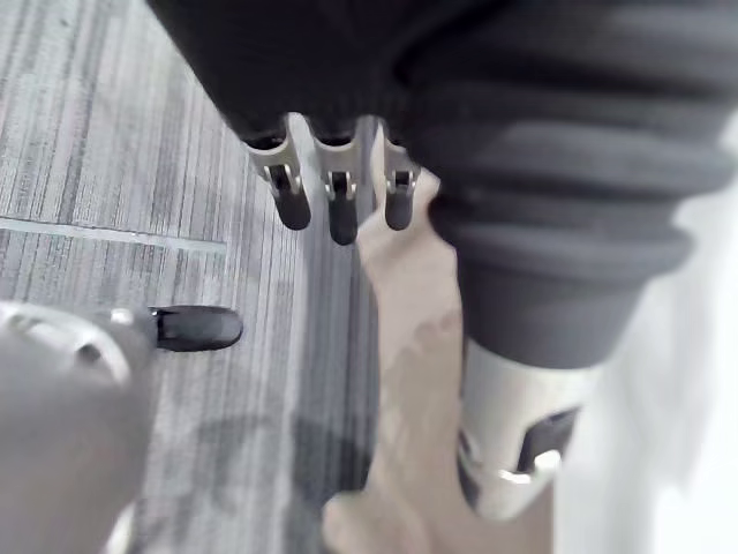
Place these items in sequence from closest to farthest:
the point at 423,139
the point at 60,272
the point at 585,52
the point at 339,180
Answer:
the point at 585,52 < the point at 423,139 < the point at 339,180 < the point at 60,272

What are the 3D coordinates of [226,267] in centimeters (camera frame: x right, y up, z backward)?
(-25.7, 3.6, -58.9)

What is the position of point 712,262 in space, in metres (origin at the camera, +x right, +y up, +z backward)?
(0.155, 0.012, -0.161)

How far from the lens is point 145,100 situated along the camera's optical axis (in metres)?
0.566

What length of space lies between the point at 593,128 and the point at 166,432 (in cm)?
64.2

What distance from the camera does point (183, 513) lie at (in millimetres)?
525

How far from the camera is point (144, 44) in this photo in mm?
571

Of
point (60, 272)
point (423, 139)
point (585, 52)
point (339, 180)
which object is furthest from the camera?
point (60, 272)

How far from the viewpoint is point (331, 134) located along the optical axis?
121 millimetres

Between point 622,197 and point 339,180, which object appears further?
point 339,180

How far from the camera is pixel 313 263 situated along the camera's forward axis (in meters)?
0.645

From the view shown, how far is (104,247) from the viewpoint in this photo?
1.727 feet

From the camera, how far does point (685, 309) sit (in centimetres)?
16.0

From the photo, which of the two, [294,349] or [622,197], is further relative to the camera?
[294,349]

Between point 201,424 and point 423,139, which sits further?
point 201,424

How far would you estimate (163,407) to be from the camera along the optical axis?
0.532 metres

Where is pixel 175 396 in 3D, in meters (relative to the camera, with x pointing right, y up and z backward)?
(-0.313, -0.167, -0.540)

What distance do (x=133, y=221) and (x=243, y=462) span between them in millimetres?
420

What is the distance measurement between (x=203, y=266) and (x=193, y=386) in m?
0.193

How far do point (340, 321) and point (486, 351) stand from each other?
0.592 m

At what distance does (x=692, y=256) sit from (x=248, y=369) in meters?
0.578

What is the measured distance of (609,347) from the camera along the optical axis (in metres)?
0.066

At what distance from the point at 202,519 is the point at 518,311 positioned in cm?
65.5
